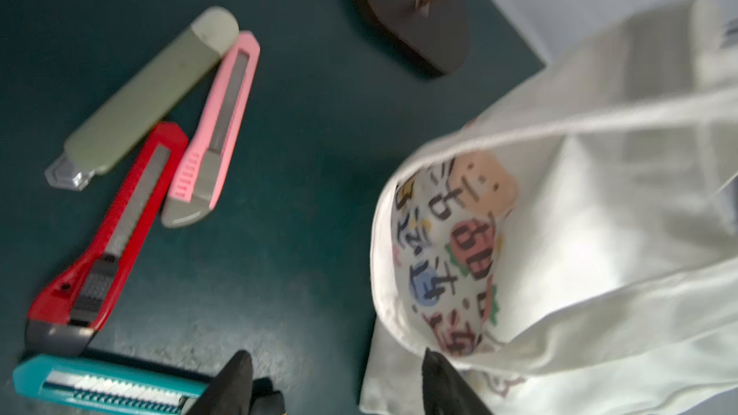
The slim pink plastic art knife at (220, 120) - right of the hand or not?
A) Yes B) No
B
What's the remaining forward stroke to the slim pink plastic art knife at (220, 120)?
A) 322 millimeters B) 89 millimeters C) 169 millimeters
C
